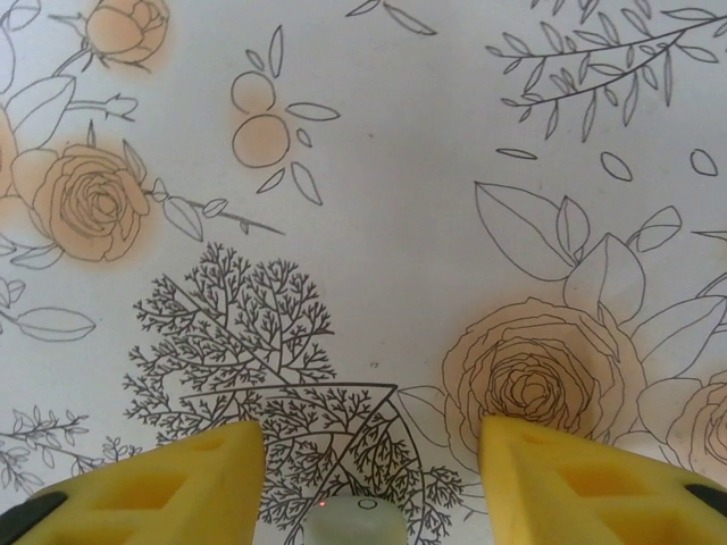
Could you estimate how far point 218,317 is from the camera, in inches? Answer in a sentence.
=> Along the camera's viewing axis, point 218,317 is 3.9 in out.
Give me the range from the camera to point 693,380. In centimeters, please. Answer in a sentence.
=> The estimated depth of point 693,380 from the camera is 8.7 cm.
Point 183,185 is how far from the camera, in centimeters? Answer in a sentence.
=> Point 183,185 lies at roughly 9.7 cm from the camera.
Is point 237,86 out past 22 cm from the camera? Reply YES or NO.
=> NO
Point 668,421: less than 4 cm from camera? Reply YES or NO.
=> NO
